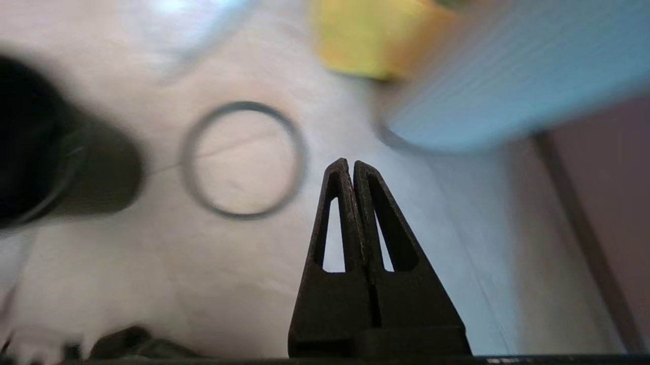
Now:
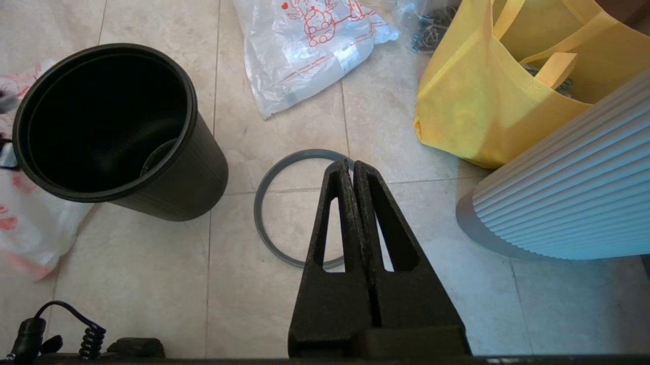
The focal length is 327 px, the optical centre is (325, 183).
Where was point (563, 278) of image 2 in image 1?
[473, 161]
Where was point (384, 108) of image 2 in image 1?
[284, 42]
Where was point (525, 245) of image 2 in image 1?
[436, 144]
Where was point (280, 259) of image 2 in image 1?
[225, 218]
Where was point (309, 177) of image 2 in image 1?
[229, 133]
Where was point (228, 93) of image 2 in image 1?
[113, 65]
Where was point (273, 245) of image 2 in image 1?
[216, 208]
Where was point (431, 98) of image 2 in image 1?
[326, 23]
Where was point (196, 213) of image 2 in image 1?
[127, 201]
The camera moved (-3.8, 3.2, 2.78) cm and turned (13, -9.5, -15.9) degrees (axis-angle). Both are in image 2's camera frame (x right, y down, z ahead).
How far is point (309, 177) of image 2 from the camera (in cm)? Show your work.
Match in image 1: (229, 133)
Lens distortion: small
With the camera's turn undone = (229, 133) rotated by (-13, 9.5, 15.9) degrees = (293, 191)
Shift in x = 293 - 309 = -16 px
Pixels from centre = 293 - 325 = -32 px
Depth = (focal length × move right - pixels from centre × move ahead) / shift = (327 × (-3.8) - (-32) × 2.78) / (-16) = (-1242.6 - (-88.96)) / (-16) = -1153.64 / (-16) = 72.1 cm
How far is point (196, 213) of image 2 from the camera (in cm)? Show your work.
Match in image 1: (127, 201)
Lens distortion: small
With the camera's turn undone = (127, 201) rotated by (-13, 9.5, 15.9) degrees = (184, 227)
Shift in y = 227 - 213 = 14 px
Pixels from centre = 227 - 183 = 44 px
Depth = (focal length × move down - pixels from centre × move ahead) / shift = (327 × 3.2 - 44 × 2.78) / 14 = (1046.4 - 122.32) / 14 = 924.08 / 14 = 66.0 cm
